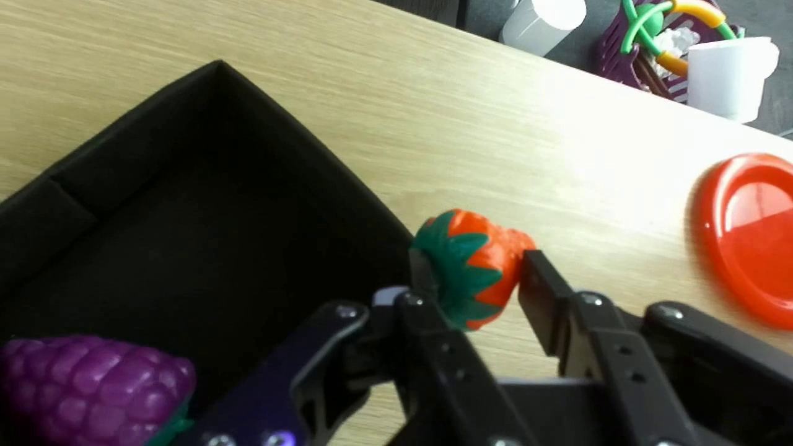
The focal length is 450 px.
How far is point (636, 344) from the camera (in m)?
0.099
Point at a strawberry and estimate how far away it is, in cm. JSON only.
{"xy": [489, 245], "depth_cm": 15.4}
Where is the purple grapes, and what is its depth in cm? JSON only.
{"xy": [93, 387], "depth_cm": 15.7}
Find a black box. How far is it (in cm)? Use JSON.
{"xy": [291, 124], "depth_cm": 19.7}
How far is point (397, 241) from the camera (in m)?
0.193
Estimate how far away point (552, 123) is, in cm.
31.5
